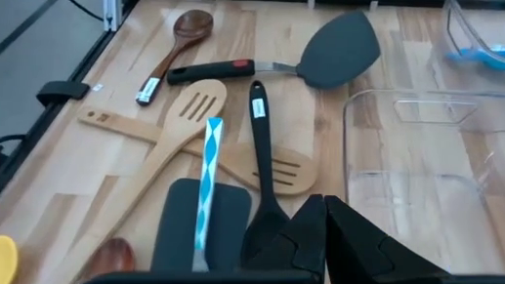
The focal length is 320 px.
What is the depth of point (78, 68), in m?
0.449
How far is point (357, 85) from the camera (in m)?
0.430
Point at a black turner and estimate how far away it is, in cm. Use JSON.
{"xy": [343, 50], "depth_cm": 40.4}
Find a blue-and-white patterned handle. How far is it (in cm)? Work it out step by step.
Location: (214, 128)
Opposite edges: (197, 249), (216, 117)
Size in the image = √((216 − 197)² + (249 − 117)²) = 133 px
Real size ≈ 11.9 cm
Distance = focal length × real size / size in the image = 320 × 11.9 / 133 = 28.6 cm
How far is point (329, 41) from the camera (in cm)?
42.3
